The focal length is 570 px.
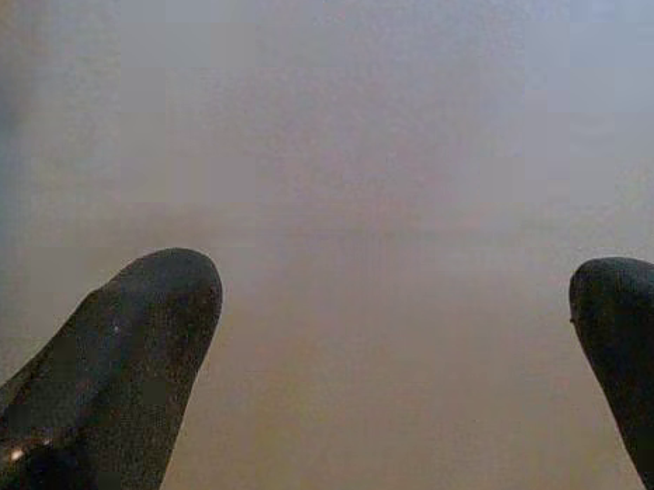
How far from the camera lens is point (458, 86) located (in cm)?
27.3

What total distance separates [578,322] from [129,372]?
7.6 cm

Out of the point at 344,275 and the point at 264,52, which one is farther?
the point at 344,275

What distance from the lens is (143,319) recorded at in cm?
7.4

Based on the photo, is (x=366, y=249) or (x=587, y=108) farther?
(x=366, y=249)

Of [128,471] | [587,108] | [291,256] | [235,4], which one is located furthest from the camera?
[291,256]

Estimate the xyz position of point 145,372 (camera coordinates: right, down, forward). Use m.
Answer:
(-0.023, 0.016, 0.073)

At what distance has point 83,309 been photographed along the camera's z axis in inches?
3.02

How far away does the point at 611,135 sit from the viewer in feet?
0.961

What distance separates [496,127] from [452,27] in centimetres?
5.8

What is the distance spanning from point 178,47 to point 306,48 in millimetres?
57

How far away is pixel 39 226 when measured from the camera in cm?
30.9

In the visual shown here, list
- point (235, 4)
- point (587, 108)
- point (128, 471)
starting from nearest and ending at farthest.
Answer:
point (128, 471)
point (235, 4)
point (587, 108)

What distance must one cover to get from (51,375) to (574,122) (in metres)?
0.284

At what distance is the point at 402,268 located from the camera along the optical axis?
341mm

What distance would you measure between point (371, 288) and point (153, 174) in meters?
0.142

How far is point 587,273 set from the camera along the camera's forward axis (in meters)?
0.097

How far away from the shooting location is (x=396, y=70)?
267mm

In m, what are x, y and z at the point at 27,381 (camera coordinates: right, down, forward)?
(-0.033, 0.015, 0.065)

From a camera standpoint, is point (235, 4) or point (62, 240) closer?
point (235, 4)

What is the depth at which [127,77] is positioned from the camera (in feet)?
0.858

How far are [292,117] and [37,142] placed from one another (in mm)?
124

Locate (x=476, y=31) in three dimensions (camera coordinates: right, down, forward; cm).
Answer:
(6.9, -9.9, 25.7)
